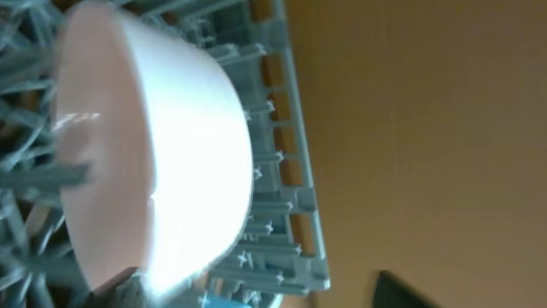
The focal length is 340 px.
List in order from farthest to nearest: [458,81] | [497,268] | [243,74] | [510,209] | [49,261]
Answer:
[497,268]
[510,209]
[458,81]
[243,74]
[49,261]

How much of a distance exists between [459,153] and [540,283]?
0.697 feet

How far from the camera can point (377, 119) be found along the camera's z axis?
464mm

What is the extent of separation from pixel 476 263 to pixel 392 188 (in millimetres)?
157

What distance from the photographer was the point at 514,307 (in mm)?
496

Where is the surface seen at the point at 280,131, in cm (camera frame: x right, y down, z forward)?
(0.8, -2.6, 39.2)

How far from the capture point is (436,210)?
48.4cm

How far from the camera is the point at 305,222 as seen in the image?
409 millimetres

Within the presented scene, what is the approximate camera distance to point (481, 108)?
413 millimetres

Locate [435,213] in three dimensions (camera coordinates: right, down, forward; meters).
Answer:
(0.226, 0.083, 0.486)

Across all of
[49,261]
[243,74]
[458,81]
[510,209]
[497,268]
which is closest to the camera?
[49,261]

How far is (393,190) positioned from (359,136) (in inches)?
3.67

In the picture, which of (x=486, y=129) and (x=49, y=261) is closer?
(x=49, y=261)

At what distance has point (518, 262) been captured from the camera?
468 mm

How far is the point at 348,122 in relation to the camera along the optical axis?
0.48m

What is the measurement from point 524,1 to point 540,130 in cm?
14.1

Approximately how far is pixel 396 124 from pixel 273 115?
0.588 ft

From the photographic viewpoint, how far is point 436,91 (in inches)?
16.68

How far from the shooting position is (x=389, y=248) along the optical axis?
53.7 cm

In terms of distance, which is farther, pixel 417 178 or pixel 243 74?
pixel 417 178

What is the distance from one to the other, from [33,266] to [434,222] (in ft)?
1.57

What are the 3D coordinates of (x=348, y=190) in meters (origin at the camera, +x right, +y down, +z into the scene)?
(0.113, 0.055, 0.522)

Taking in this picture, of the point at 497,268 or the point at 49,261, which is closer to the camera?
the point at 49,261
